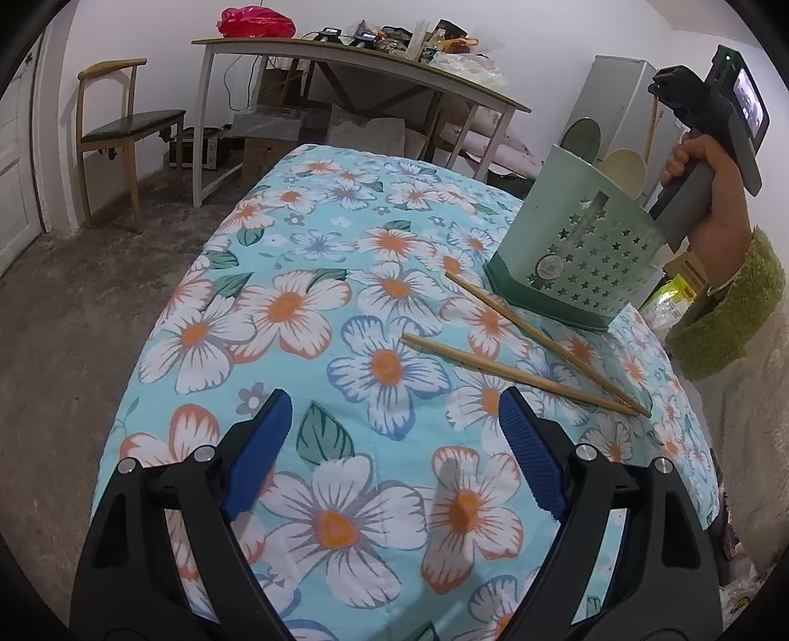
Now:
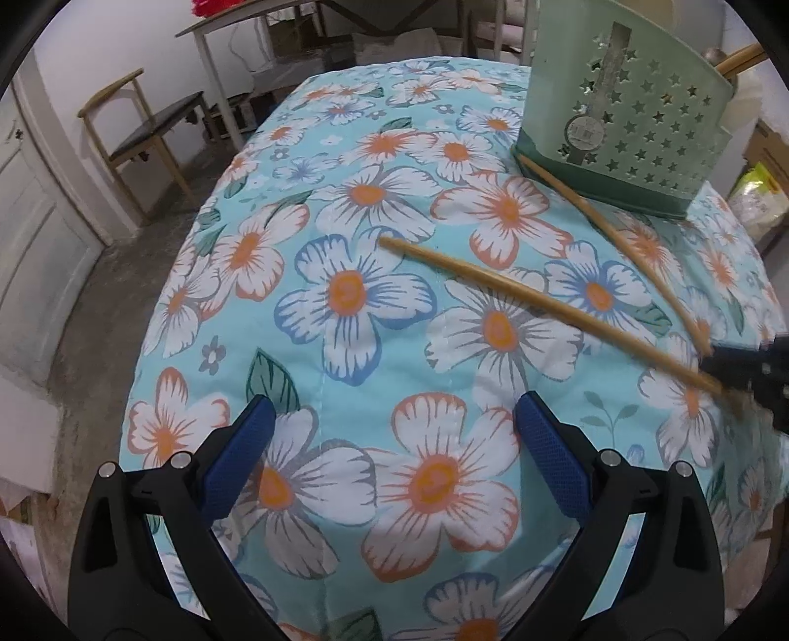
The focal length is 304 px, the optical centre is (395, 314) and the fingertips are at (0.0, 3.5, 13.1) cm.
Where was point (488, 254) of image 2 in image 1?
[480, 349]
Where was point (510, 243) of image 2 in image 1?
[494, 344]
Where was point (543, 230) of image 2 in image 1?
[512, 338]
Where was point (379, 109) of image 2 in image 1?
[382, 204]
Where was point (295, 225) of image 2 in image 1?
[339, 298]
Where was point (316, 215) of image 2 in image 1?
[357, 295]
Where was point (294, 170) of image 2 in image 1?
[313, 242]
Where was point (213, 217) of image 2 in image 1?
[228, 259]
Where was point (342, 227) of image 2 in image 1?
[378, 311]
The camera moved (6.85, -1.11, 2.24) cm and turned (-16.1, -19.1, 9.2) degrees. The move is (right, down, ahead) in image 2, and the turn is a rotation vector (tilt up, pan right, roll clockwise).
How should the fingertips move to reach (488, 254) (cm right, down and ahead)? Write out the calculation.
In image 1: (480, 349)
Lens distortion: small
Without the rotation = (480, 349) rotated by (16.1, 19.1, -9.2) degrees = (606, 235)
Shift in x = 606 - 488 = 118 px
Pixels from centre = 606 - 395 = 211 px
Depth = (focal length × move right - pixels from centre × move ahead) / shift = (304 × 6.85 - 211 × 2.24) / 118 = (2082.4 - 472.64) / 118 = 1609.76 / 118 = 13.6 cm
Right of the camera ≈ 4.3 cm
Down from the camera ≈ -2.8 cm
From the fingertips = (right, down, depth) - fingertips = (4.3, -2.8, 13.6) - (0.0, 3.5, 13.1) = (4.3, -6.3, 0.5) cm
Is that point where the fingertips would close? no
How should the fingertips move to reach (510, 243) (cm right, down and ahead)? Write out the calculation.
In image 1: (494, 344)
Lens distortion: small
Without the rotation = (494, 344) rotated by (16.1, 19.1, -9.2) degrees = (626, 225)
Shift in x = 626 - 510 = 116 px
Pixels from centre = 626 - 395 = 231 px
Depth = (focal length × move right - pixels from centre × move ahead) / shift = (304 × 6.85 - 231 × 2.24) / 116 = (2082.4 - 517.44) / 116 = 1564.96 / 116 = 13.5 cm
Right of the camera ≈ 5.4 cm
Down from the camera ≈ -3.3 cm
From the fingertips = (right, down, depth) - fingertips = (5.4, -3.3, 13.5) - (0.0, 3.5, 13.1) = (5.4, -6.8, 0.4) cm
Is that point where the fingertips would close? no
